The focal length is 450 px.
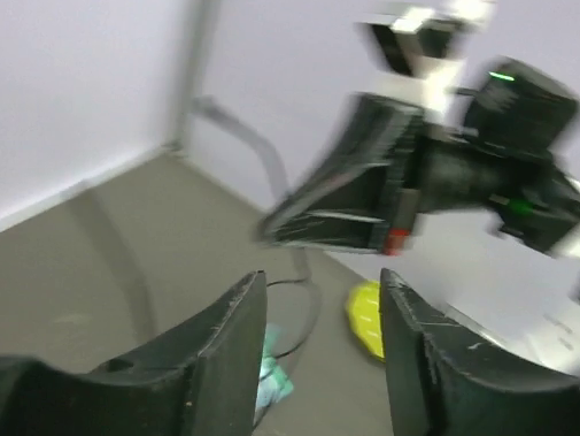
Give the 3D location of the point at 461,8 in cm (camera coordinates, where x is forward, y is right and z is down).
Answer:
(27.0, 10.6, -12.9)

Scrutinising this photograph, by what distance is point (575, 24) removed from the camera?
610mm

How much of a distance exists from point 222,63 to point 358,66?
1.019 feet

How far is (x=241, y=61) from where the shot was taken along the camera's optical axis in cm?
93.5

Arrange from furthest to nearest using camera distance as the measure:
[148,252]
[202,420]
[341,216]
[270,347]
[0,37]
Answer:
[148,252], [270,347], [0,37], [341,216], [202,420]

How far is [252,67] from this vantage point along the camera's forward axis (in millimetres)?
928

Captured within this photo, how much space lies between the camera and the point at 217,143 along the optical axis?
106.7 cm

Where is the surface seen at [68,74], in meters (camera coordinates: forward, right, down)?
(0.730, -0.350, -0.227)

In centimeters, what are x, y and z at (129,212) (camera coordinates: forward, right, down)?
(87.3, -30.5, -1.1)

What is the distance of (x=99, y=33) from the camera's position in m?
0.736

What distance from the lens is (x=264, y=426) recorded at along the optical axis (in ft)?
2.115

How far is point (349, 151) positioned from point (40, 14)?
559 mm

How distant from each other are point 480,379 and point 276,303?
0.773 metres

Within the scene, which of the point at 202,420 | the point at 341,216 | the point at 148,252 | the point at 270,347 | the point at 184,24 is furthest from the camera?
the point at 184,24

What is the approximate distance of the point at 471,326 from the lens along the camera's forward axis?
923 mm

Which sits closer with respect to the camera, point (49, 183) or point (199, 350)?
point (199, 350)

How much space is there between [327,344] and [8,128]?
611 millimetres

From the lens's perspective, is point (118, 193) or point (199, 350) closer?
point (199, 350)

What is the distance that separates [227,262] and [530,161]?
0.620m

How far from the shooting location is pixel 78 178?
876mm

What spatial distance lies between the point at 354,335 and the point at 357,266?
180 mm

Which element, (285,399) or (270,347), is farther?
(270,347)

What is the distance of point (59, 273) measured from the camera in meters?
0.727
